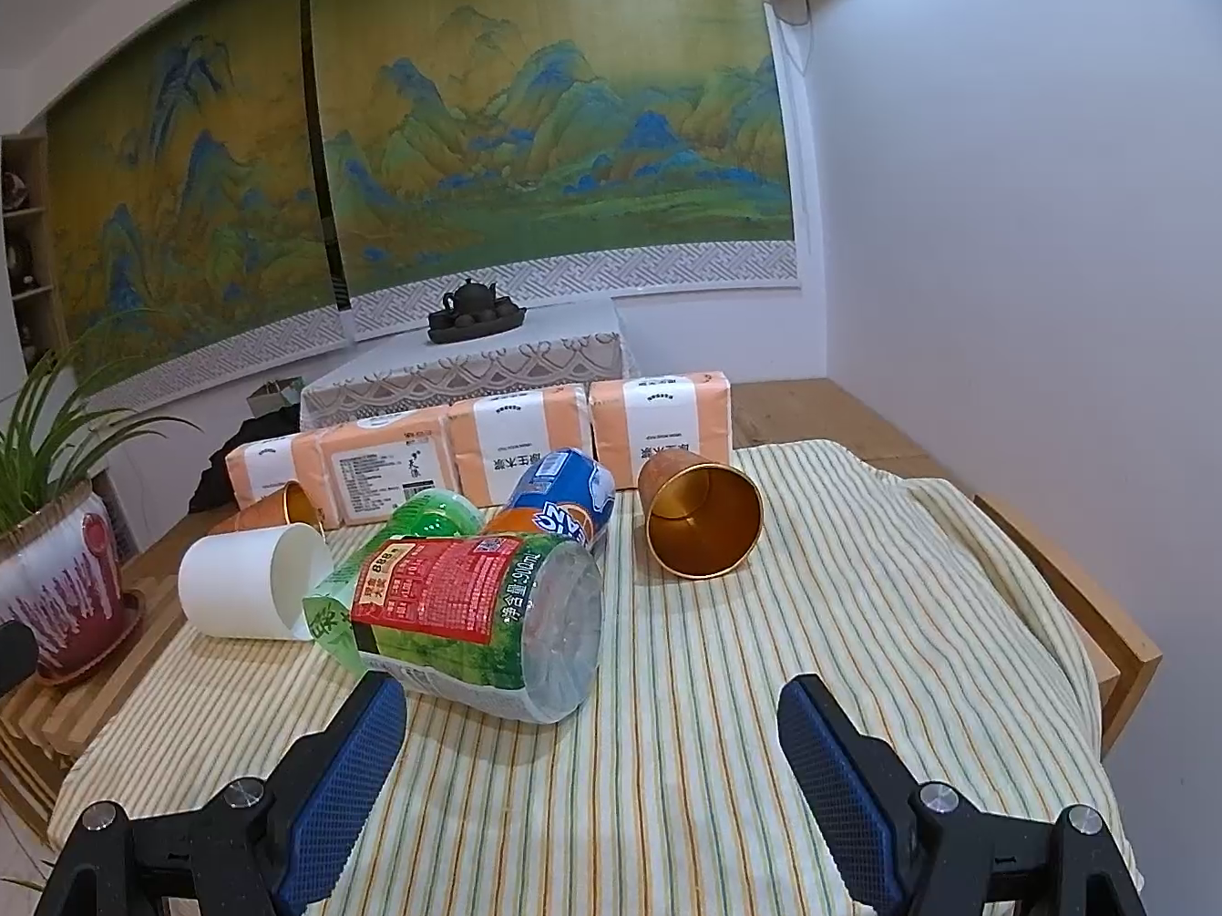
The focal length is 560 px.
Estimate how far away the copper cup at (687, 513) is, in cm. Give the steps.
Actual size ≈ 7.6 cm
Opposite edges: (644, 520), (761, 502)
Size in pixels = sqrt((761 - 644)^2 + (520 - 502)^2) = 118 px
Depth = focal length * actual size / size in pixels = 560 * 7.6 / 118 = 36.1 cm
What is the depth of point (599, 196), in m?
1.524
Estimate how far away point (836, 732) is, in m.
0.084
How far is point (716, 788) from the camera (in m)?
0.211
